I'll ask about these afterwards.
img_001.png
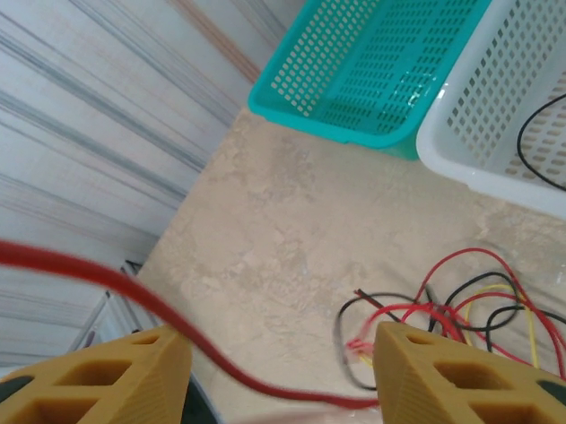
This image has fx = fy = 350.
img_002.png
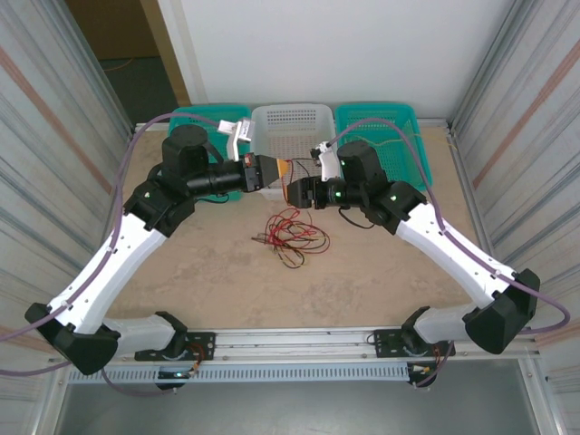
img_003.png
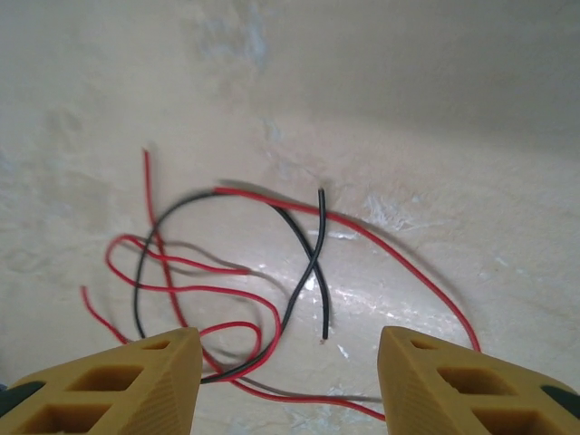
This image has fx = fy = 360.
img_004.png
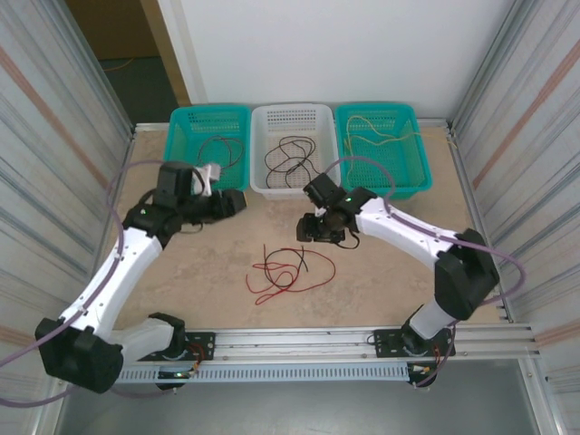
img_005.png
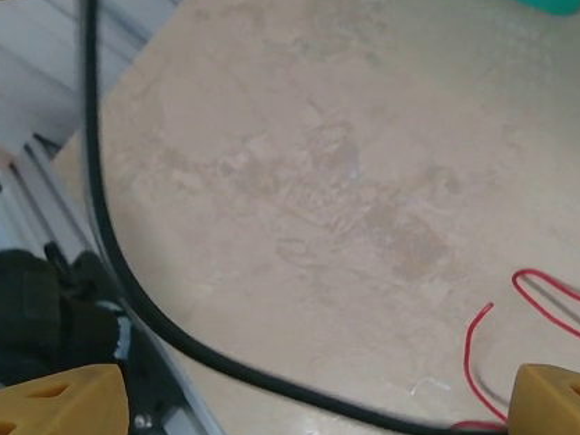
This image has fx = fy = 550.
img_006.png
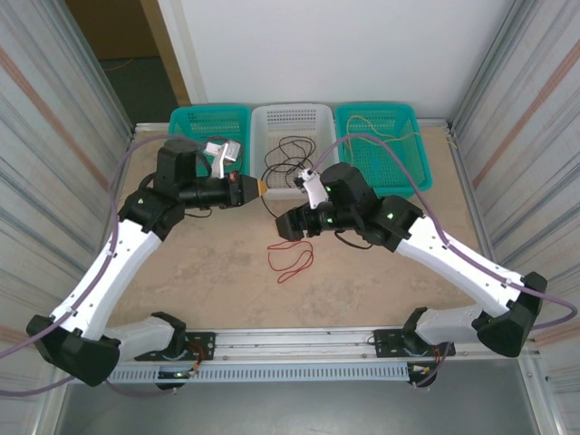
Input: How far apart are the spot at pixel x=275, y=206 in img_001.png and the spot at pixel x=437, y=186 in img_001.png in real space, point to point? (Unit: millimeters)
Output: 230 mm.
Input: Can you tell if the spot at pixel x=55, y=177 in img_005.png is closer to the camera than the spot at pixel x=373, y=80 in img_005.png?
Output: No.
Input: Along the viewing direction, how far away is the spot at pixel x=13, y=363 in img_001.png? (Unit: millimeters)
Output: 673 mm.
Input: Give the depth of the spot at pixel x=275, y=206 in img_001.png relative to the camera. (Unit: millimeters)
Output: 532 mm.
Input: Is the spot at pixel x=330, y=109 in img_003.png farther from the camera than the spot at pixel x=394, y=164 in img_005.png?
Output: No.
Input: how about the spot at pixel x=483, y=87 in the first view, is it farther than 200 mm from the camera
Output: Yes.
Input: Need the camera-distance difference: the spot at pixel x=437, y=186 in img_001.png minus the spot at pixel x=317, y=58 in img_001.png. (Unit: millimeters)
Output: -133 mm.
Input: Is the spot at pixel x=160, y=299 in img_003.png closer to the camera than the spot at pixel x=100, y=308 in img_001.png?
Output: Yes.
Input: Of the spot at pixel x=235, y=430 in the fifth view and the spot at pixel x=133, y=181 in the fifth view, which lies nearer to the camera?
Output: The spot at pixel x=235, y=430 in the fifth view.
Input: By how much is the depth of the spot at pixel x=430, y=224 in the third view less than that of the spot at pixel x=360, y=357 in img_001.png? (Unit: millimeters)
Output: 198 mm.
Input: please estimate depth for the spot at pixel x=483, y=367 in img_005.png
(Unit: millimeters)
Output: 341 mm.
